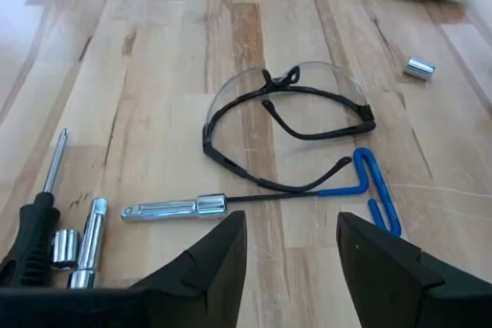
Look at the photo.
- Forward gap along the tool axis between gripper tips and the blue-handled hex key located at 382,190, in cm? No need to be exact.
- About 12 centimeters
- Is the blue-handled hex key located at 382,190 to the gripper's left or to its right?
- Right
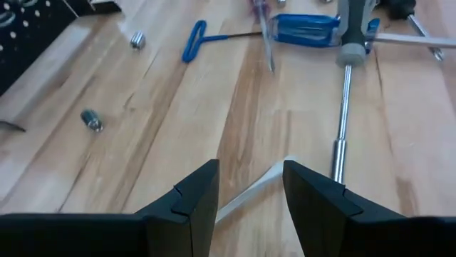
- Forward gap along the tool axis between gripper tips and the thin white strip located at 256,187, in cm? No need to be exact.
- About 6 centimeters
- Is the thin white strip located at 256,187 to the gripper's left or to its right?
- Right
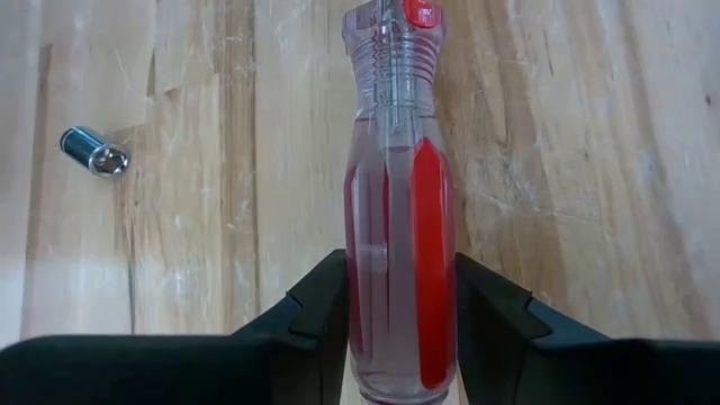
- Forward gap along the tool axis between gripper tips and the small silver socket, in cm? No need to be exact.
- About 6 centimeters
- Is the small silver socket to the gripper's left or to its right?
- Left
